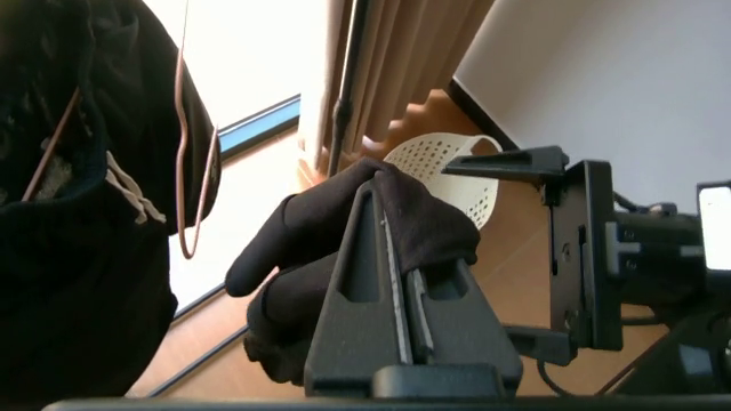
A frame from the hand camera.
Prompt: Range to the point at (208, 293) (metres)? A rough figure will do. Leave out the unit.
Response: 1.3

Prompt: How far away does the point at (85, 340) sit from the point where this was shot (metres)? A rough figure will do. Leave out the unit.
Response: 0.4

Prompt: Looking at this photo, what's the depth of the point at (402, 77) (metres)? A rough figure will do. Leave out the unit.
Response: 1.3

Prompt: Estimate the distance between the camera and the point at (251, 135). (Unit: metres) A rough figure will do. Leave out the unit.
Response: 1.5

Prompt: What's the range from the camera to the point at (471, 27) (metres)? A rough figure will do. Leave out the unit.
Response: 1.5

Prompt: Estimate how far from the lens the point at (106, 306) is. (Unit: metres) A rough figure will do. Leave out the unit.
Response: 0.4

